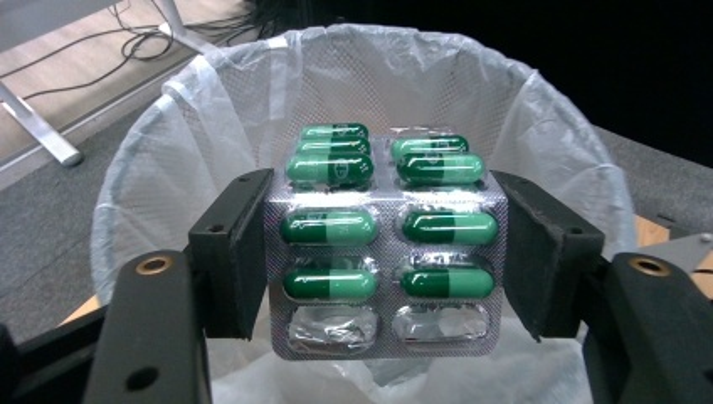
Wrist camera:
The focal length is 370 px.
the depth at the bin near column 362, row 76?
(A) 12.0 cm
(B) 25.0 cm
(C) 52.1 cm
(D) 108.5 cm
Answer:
(B)
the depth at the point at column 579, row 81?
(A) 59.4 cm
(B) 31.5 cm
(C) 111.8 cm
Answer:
(C)
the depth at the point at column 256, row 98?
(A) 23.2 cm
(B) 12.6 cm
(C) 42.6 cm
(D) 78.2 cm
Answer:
(A)
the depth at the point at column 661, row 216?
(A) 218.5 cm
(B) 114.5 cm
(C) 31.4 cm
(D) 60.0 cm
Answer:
(B)
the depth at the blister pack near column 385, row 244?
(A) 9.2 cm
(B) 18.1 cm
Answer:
(A)
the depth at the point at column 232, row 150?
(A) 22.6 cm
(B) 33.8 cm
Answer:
(A)
